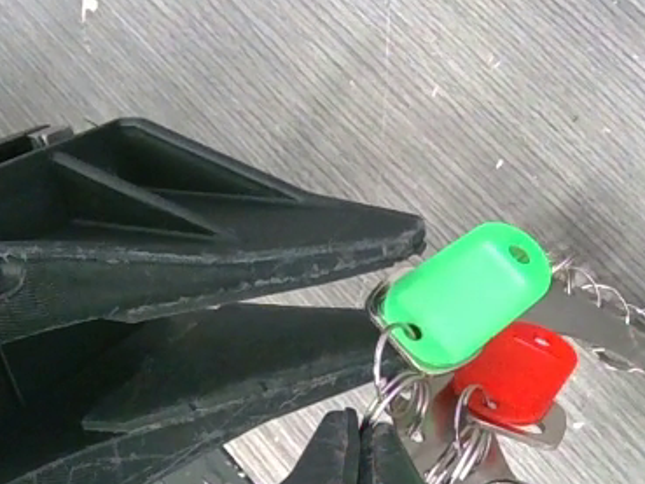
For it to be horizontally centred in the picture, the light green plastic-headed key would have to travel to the left.
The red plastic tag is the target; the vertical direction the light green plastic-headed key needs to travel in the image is down.
